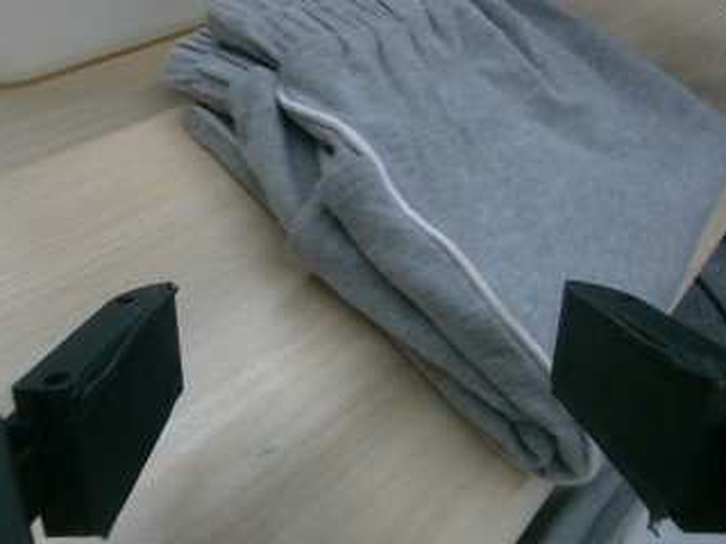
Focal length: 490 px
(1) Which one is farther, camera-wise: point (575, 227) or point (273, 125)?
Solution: point (575, 227)
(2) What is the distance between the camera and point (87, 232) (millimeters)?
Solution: 152
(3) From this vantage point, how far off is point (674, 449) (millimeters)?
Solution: 69
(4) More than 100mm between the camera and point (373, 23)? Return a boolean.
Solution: true
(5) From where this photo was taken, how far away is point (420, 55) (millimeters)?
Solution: 198
